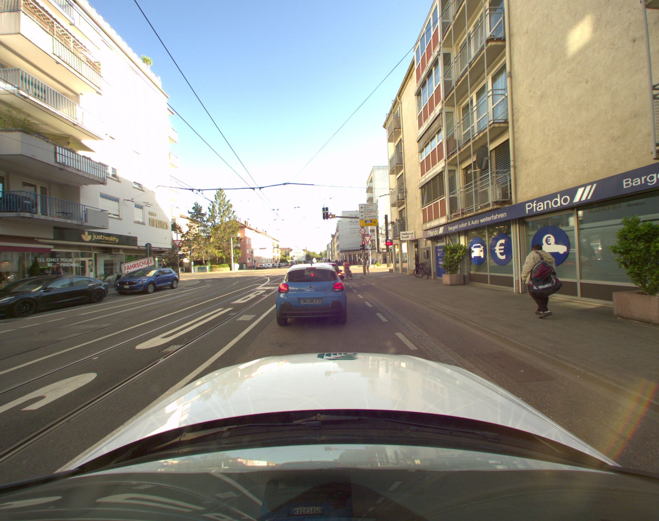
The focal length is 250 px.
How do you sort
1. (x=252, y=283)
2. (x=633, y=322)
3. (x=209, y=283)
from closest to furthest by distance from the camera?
1. (x=633, y=322)
2. (x=252, y=283)
3. (x=209, y=283)

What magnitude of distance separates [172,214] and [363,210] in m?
20.0

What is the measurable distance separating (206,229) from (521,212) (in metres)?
61.5

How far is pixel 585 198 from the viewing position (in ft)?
18.6

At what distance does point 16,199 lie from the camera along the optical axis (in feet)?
36.7

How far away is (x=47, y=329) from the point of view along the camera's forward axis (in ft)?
21.5

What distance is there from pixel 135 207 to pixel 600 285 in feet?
87.8

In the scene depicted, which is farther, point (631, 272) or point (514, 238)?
point (514, 238)

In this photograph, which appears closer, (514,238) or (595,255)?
(595,255)

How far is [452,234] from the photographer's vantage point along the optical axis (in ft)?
42.2

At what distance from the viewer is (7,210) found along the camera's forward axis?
12566mm

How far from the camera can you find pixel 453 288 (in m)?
10.2

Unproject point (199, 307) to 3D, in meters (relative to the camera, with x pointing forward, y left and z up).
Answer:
(8.79, 4.78, -1.70)

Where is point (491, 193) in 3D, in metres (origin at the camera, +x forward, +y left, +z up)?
(8.80, -5.62, 2.29)

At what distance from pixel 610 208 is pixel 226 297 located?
14149 millimetres

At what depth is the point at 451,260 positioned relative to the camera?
11347mm

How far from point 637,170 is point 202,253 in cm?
6652

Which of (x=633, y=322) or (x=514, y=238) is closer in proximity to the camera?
(x=633, y=322)

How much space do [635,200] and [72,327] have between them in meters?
14.9

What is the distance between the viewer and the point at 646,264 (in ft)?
14.8

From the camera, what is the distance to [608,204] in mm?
6642

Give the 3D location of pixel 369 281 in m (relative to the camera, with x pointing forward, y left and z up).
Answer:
(17.14, -2.43, -1.57)

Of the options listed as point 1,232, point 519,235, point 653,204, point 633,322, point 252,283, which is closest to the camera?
point 633,322
